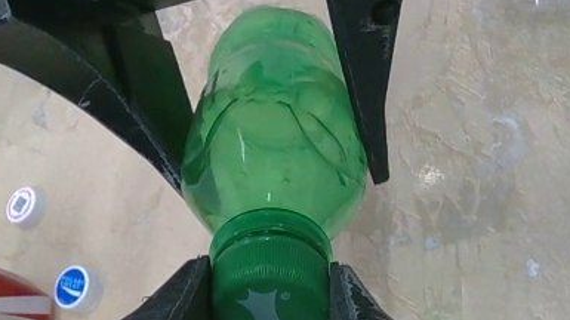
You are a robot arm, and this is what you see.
Measured from the gripper's fingertips, which is farther: the white cap at (x=79, y=289) or the green cap at (x=270, y=252)?
the white cap
When the white cap at (x=79, y=289) is moved over to the translucent green plastic bottle, does it end up farther from the camera or closer to it?
closer
In this wrist-camera shot, is the translucent green plastic bottle to the right or the left of the white cap at (x=79, y=289)?
right
The translucent green plastic bottle stays where it is. Does the white cap at (x=79, y=289) need to move up or down in the image to get there?
up
